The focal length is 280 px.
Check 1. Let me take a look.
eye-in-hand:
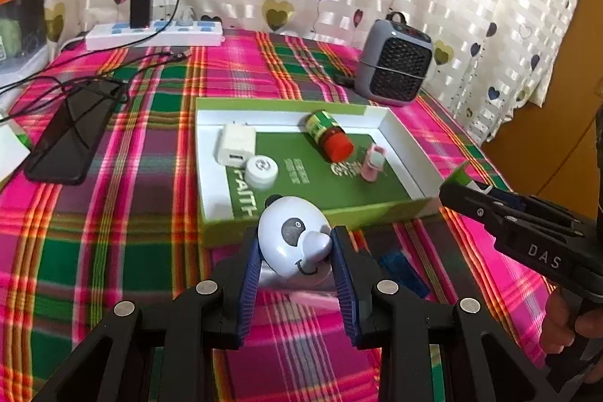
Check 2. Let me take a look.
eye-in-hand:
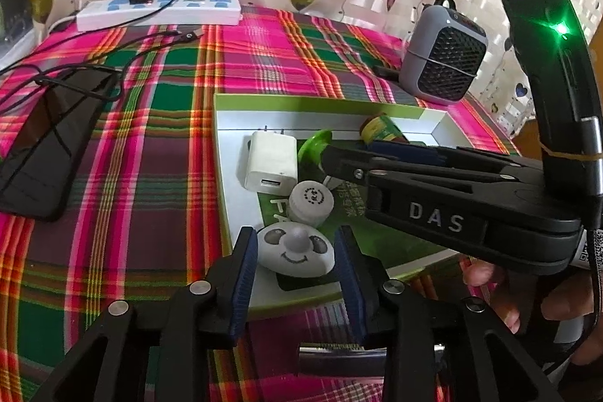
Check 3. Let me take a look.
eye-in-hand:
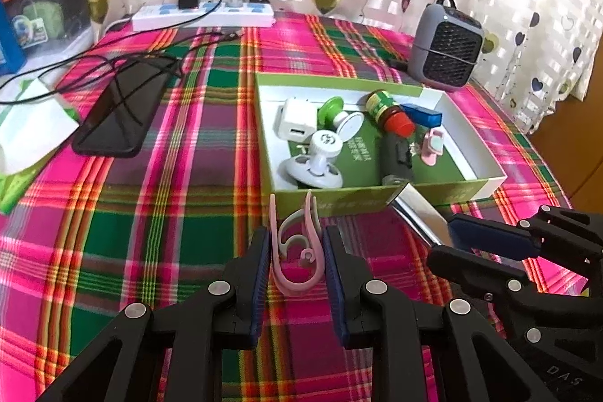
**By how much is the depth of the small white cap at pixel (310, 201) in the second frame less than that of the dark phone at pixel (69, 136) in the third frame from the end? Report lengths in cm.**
4.8

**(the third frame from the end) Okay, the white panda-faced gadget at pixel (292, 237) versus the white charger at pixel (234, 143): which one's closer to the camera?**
white panda-faced gadget

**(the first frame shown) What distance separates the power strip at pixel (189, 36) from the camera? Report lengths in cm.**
41.4

